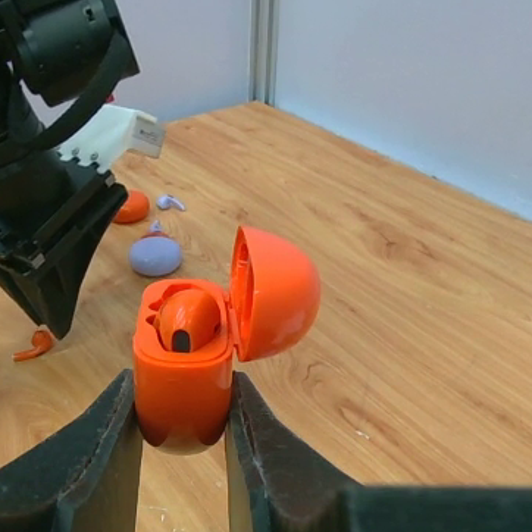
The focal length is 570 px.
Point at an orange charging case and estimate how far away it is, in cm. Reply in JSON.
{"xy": [268, 306], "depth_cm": 10.7}
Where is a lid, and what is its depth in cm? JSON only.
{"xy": [275, 278], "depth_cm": 10.9}
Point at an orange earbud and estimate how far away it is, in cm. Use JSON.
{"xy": [187, 322], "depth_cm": 11.1}
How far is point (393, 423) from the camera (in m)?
0.387
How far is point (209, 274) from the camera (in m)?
0.531
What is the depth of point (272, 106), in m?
0.929
